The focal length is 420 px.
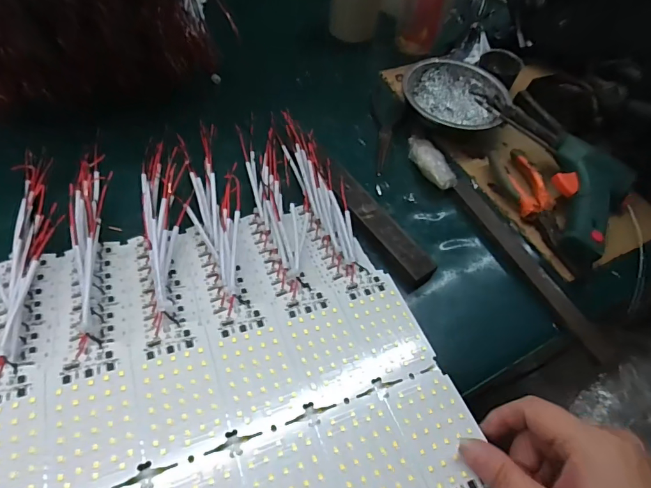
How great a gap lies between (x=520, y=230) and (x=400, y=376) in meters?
0.23

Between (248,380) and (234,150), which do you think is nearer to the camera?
(248,380)

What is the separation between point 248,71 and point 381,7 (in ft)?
0.69

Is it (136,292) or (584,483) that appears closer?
(584,483)

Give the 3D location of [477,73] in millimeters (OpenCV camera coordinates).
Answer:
(188, -211, 518)

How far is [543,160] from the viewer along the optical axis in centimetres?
48.4

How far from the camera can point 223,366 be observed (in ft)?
0.92

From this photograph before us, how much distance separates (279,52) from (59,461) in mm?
512

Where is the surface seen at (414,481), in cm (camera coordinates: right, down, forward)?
(5.3, 14.1, 24.9)

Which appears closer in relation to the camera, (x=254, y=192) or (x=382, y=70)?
(x=254, y=192)

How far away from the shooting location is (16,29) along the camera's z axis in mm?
414

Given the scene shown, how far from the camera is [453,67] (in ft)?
1.72

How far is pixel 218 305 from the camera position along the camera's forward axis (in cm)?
32.7

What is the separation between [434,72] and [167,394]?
0.47m

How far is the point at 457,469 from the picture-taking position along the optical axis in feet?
0.84

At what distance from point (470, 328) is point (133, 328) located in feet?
0.92

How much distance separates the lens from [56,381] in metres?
0.26

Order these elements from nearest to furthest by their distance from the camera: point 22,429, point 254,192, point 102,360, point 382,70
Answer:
point 22,429
point 102,360
point 254,192
point 382,70

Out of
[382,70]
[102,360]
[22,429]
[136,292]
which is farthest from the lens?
[382,70]

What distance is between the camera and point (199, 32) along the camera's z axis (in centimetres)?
52.8

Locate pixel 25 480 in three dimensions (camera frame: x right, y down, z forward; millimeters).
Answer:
(-164, 129, 229)

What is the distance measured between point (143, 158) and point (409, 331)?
12.23 inches

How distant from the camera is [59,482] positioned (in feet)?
0.76
